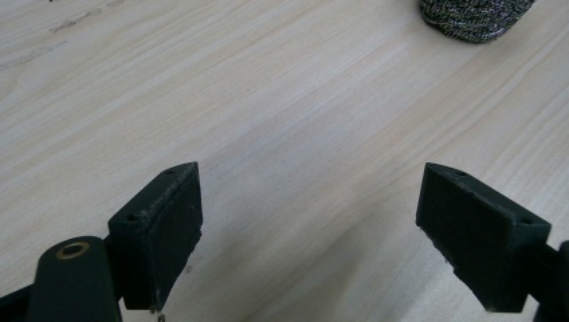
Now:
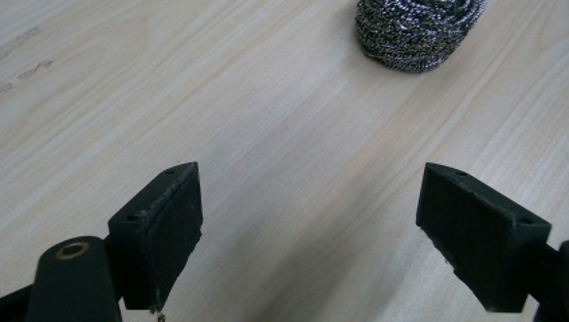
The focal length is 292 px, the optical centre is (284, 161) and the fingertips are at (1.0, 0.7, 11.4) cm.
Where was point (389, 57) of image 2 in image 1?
[453, 22]
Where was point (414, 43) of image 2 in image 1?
[481, 7]
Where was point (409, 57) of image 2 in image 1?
[473, 22]
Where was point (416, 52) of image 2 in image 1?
[481, 18]
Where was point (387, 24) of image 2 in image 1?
out of view
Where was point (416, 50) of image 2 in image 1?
[482, 15]
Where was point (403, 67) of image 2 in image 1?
[462, 36]
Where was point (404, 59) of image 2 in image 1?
[467, 25]
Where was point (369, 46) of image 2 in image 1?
[433, 12]
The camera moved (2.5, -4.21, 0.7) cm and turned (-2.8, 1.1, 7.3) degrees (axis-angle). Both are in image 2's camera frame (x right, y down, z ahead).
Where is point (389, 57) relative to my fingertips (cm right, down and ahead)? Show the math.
Same point in image 1: (453, 22)
Lens distortion: small
Corrected for the turn = (453, 22) rotated by (2.8, -1.1, -7.3) degrees = (430, -15)
Shift in y = -15 − 57 = -72 px
Pixels from centre = -15 − 161 = -176 px
Depth = (focal length × move down − pixels from centre × move ahead) / shift = (292 × (-4.21) − (-176) × 0.7) / (-72) = (-1229.32 − (-123.2)) / (-72) = -1106.12 / (-72) = 15.4 cm
Right of the camera = (x − centre x) × depth / focal length = (389 − 284) × 15.4 / 292 = 5.5 cm
Down from the camera = (y − centre y) × depth / focal length = (57 − 161) × 15.4 / 292 = -5.5 cm
From the fingertips = (right, down, depth) − fingertips = (5.5, -5.5, 15.4) − (1.0, 0.7, 11.4) = (4.5, -6.2, 4.0) cm
Between the fingers? no
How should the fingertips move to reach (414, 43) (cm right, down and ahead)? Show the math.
Same point in image 1: (481, 7)
Lens distortion: small
Corrected for the turn = (481, 7) rotated by (2.8, -1.1, -7.3) degrees = (456, -34)
Shift in y = -34 − 43 = -77 px
Pixels from centre = -34 − 161 = -195 px
Depth = (focal length × move down − pixels from centre × move ahead) / shift = (292 × (-4.21) − (-195) × 0.7) / (-77) = (-1229.32 − (-136.5)) / (-77) = -1092.82 / (-77) = 14.2 cm
Right of the camera = (x − centre x) × depth / focal length = (414 − 284) × 14.2 / 292 = 6.3 cm
Down from the camera = (y − centre y) × depth / focal length = (43 − 161) × 14.2 / 292 = -5.7 cm
From the fingertips = (right, down, depth) − fingertips = (6.3, -5.7, 14.2) − (1.0, 0.7, 11.4) = (5.3, -6.4, 2.8) cm
Between the fingers? no
